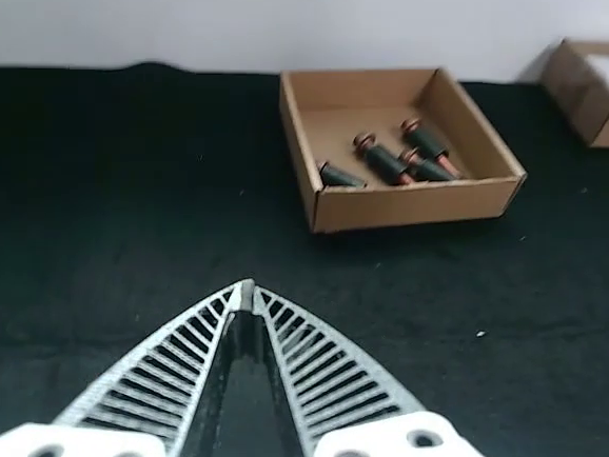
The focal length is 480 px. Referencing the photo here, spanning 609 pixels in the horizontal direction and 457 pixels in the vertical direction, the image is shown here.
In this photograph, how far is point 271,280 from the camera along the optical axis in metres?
0.304

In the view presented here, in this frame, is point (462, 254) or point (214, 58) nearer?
point (462, 254)

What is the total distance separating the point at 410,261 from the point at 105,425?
0.267m

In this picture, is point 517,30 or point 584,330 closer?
point 584,330

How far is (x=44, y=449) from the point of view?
71 millimetres

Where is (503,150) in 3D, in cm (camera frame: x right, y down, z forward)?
(14.5, -5.8, 35.5)

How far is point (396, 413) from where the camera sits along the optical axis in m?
0.086

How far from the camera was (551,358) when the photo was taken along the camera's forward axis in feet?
0.948

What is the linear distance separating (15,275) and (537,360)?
313 mm

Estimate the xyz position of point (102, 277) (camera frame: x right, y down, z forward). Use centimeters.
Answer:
(-12.3, 3.0, 28.9)

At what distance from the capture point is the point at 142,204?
333 millimetres

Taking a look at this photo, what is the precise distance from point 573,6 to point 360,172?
26.5 centimetres

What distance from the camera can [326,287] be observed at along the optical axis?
30.5 cm

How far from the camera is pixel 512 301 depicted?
314mm

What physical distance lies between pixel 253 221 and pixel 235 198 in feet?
0.087

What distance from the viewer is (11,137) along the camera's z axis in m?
0.364

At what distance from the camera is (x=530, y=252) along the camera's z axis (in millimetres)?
345

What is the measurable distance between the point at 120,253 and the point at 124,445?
250mm

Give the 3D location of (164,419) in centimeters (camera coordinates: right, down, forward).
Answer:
(-2.4, 3.3, 8.4)

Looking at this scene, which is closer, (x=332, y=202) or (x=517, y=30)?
(x=332, y=202)

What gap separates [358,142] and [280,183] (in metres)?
0.077
